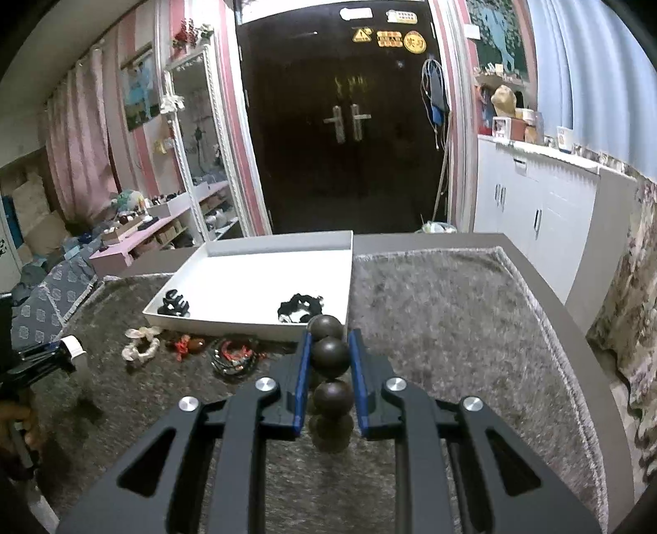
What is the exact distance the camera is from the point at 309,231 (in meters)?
2.06

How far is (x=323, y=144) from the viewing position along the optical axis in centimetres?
167.0

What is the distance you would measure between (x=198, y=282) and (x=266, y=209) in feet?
5.39

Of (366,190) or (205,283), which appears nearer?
(205,283)

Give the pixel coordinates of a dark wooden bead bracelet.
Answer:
(330, 356)

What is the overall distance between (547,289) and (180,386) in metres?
0.57

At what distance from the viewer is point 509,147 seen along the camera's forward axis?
886mm

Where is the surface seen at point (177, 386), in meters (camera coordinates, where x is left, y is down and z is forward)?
(0.187, 0.147, 0.250)

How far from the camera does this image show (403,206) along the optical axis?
1.84 metres

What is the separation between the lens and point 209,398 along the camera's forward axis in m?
0.24

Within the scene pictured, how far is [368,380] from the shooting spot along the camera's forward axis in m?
0.08

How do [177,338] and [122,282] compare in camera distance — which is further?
[122,282]

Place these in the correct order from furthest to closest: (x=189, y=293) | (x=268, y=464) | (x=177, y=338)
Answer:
(x=189, y=293)
(x=177, y=338)
(x=268, y=464)

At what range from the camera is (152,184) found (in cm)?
161.2

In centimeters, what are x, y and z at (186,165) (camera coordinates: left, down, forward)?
(100.4, -72.4, 150.7)

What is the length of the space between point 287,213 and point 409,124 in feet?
3.82

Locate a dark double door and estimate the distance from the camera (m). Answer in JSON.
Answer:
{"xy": [345, 122], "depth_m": 1.565}

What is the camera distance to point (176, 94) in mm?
1251

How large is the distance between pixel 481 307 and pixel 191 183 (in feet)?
6.10
